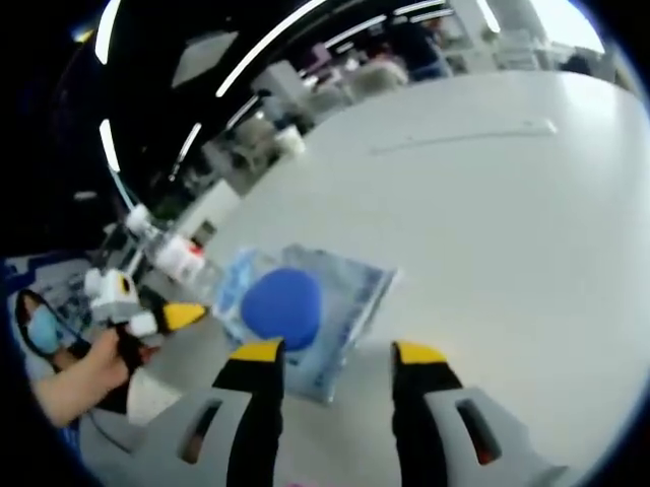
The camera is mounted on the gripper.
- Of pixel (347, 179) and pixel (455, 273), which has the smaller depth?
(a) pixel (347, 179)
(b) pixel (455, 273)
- b
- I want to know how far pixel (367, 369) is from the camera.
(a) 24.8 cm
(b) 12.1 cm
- b
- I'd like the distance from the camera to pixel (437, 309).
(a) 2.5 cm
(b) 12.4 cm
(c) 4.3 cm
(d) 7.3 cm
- b
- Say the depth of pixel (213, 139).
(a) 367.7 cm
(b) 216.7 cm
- a
